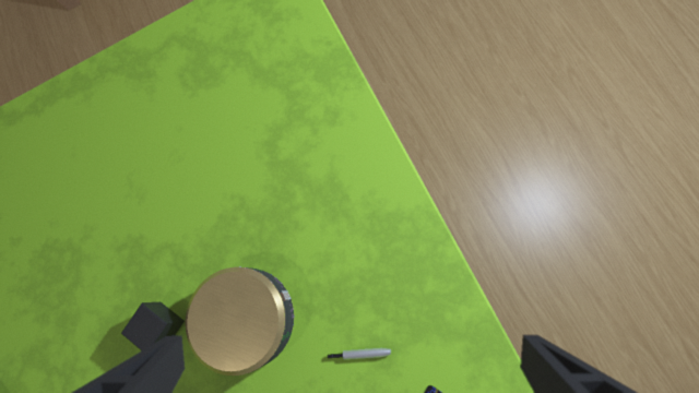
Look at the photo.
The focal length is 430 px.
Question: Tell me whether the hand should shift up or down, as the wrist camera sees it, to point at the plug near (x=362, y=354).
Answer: down

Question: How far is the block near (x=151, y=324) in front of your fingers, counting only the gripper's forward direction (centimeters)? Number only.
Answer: 20.9

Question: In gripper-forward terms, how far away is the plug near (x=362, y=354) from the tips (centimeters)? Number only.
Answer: 19.7

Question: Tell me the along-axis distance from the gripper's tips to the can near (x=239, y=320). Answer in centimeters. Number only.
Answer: 19.6

